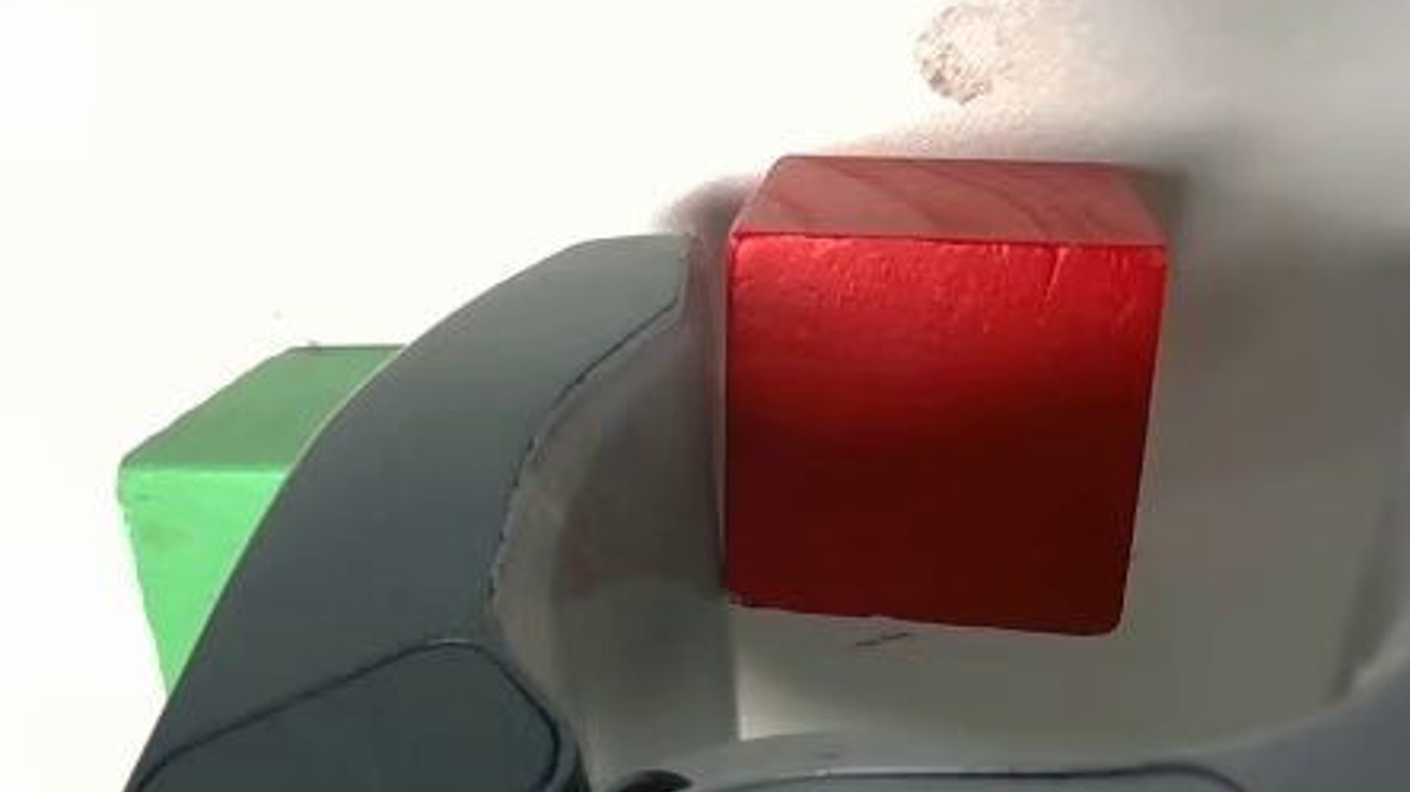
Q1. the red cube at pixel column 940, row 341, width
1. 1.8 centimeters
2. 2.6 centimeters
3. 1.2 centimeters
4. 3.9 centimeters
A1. 4.

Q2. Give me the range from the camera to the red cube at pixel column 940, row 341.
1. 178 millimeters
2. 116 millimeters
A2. 2.

